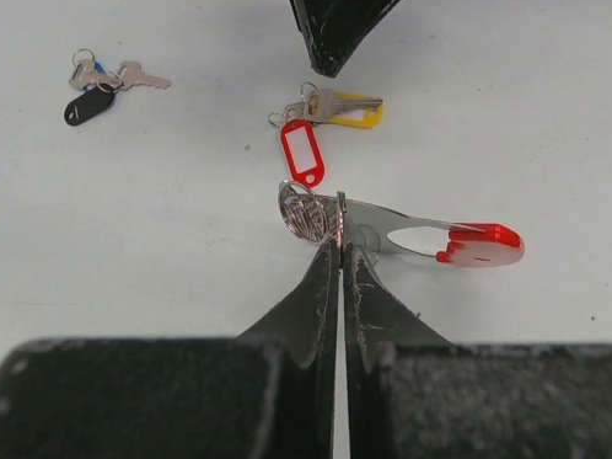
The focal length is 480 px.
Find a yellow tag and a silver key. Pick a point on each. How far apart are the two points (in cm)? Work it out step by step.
Yellow tag: at (363, 118), depth ~ 31.0 cm
Silver key: at (322, 101), depth ~ 31.9 cm
Gap in the image plane ~ 3.0 cm
Depth gap = 31.9 - 31.0 = 0.9 cm
Total distance = sqrt(gap in the image plane**2 + depth gap**2) = sqrt(3.0**2 + 0.9**2) = 3.1 cm
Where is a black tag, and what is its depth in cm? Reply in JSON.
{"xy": [98, 97], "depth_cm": 37.0}
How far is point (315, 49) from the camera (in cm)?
23.3
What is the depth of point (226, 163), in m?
0.330
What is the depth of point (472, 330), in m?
0.261
